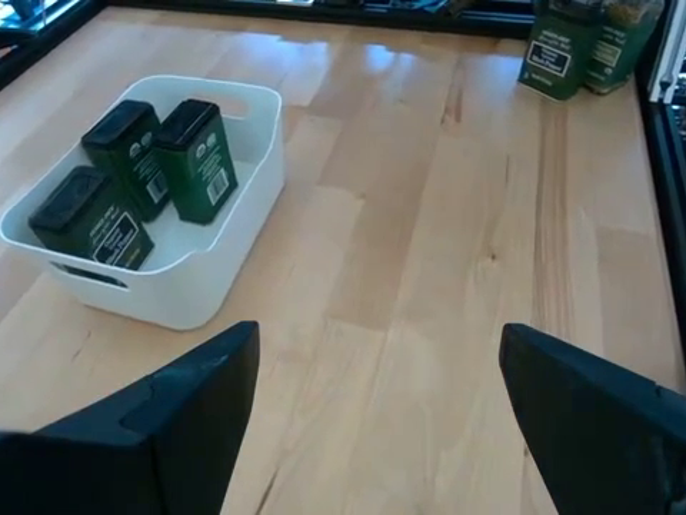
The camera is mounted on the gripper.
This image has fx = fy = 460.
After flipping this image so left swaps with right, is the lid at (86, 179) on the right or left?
right

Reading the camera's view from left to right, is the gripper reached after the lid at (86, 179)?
yes

